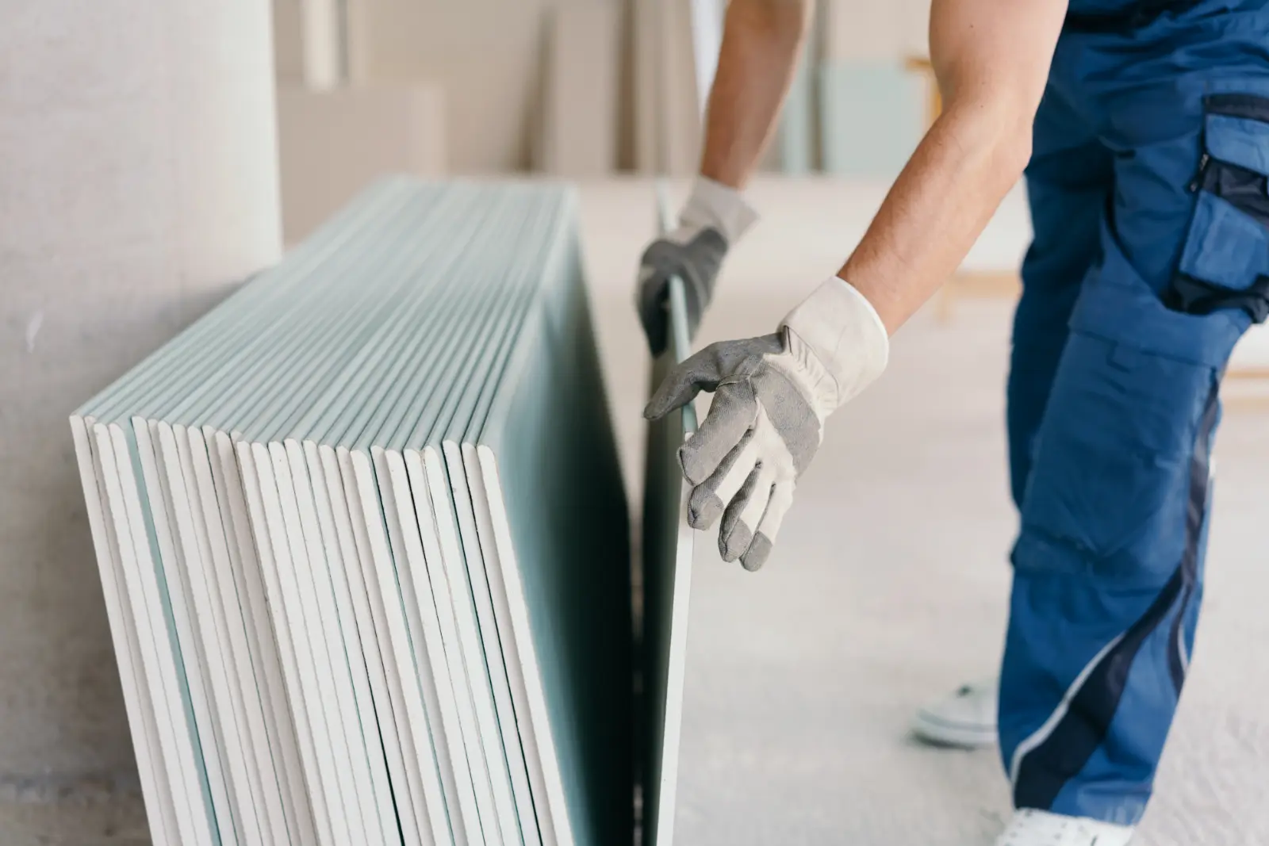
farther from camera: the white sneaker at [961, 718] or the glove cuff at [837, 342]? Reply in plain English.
The white sneaker, it's more distant.
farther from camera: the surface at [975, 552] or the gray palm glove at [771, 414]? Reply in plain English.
The surface at [975, 552], it's more distant.
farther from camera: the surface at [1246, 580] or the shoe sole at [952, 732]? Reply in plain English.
The surface at [1246, 580], it's more distant.
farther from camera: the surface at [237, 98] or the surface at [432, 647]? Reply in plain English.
The surface at [237, 98], it's more distant.
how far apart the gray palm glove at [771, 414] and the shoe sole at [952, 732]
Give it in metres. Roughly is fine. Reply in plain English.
Close to 0.7m.
